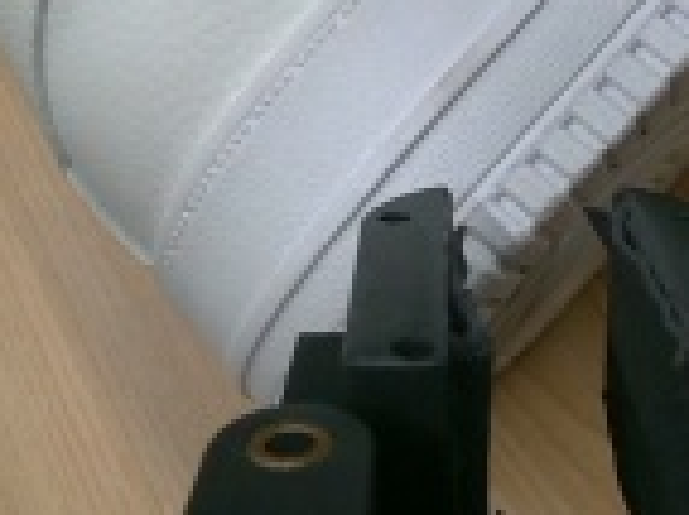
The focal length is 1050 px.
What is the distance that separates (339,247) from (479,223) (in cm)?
1.6

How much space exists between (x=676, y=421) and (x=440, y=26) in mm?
54

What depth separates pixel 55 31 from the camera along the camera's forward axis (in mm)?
135

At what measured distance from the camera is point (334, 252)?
4.61 inches

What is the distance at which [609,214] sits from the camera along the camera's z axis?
9.5 cm

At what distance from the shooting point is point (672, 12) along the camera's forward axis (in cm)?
10.6

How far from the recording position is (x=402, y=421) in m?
0.074

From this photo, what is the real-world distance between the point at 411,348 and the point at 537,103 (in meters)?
0.043

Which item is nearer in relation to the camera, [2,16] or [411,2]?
[411,2]

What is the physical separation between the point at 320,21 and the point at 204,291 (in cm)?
3.6

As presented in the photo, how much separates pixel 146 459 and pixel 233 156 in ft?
0.314

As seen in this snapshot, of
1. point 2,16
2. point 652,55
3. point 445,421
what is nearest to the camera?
point 445,421

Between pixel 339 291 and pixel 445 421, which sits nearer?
pixel 445 421

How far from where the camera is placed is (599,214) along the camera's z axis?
0.096 metres

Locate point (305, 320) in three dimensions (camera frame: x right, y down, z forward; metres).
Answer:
(-0.004, 0.007, 0.120)

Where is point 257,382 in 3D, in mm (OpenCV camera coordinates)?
(-10, 15, 130)

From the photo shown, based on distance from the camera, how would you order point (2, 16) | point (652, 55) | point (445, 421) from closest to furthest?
point (445, 421) < point (652, 55) < point (2, 16)

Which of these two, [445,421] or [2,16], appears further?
[2,16]

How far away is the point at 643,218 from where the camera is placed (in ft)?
0.326

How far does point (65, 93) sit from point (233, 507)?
86 mm

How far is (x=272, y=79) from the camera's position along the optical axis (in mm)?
118

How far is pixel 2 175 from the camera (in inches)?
9.56

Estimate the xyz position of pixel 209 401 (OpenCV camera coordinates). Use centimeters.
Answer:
(-2.4, 2.7, 20.0)
